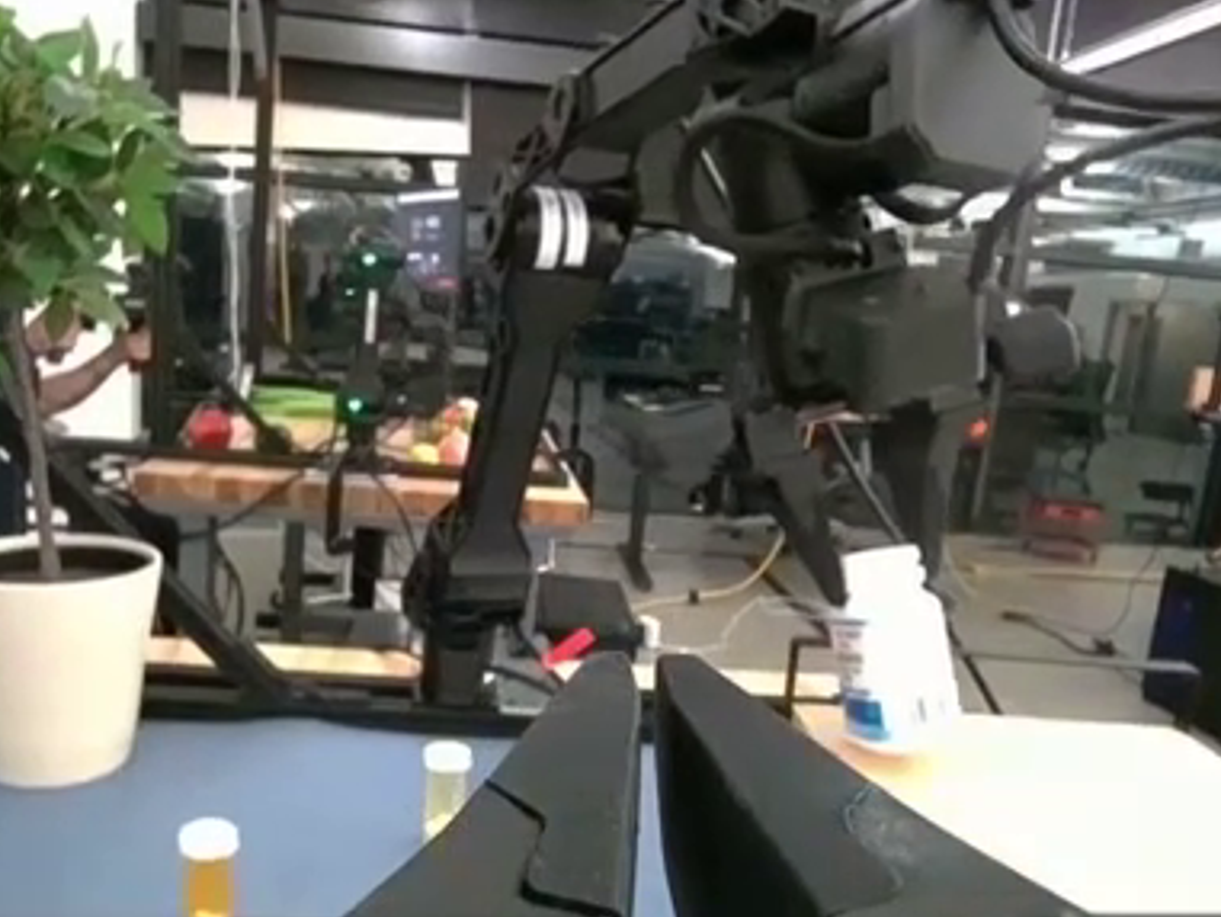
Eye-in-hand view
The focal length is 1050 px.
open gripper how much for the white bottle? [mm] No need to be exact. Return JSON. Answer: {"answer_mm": 44}
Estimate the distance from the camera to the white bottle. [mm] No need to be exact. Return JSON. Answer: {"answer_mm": 428}
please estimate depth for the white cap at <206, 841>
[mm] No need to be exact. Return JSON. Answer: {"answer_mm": 499}
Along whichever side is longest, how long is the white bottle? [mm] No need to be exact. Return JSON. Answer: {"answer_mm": 85}
